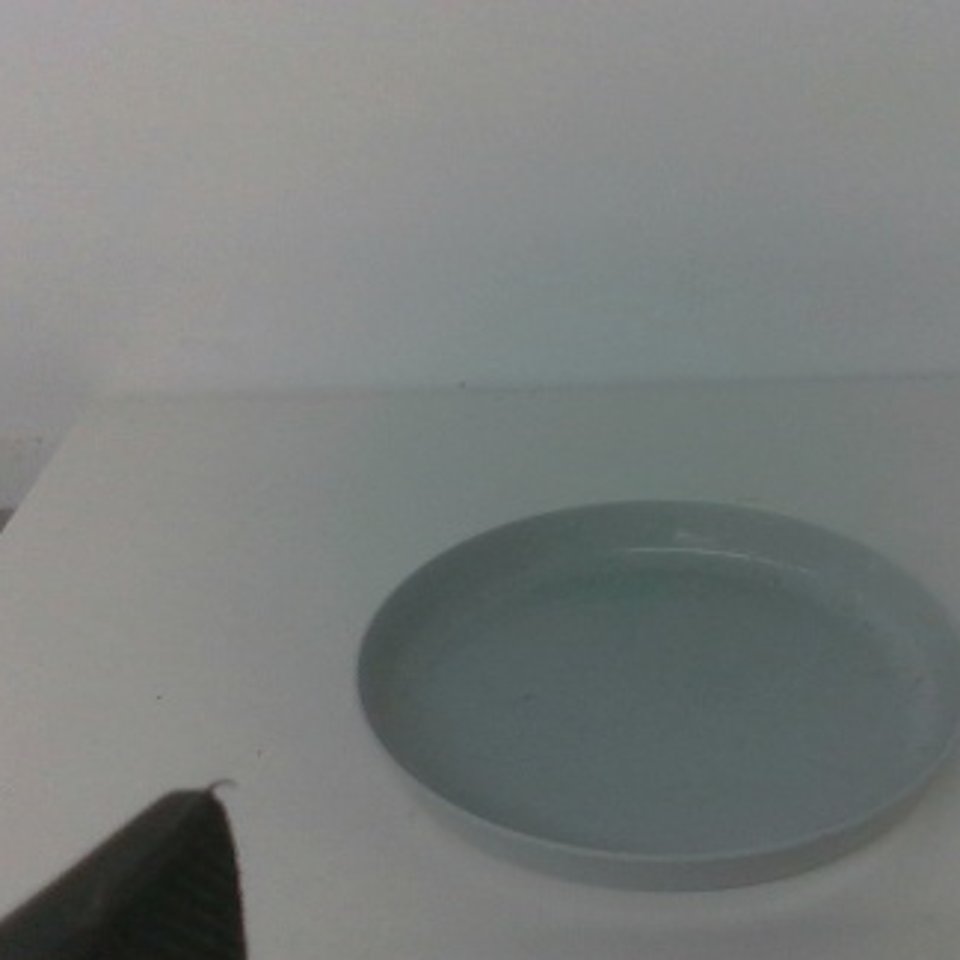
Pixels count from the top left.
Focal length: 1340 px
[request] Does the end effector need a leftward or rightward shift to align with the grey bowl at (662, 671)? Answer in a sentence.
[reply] To reach the grey bowl at (662, 671), the hand has to go right.
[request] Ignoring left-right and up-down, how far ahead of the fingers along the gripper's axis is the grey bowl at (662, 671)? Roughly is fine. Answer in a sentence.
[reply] The grey bowl at (662, 671) lies ahead of the gripper tips, along the gripper axis, by 28 cm.
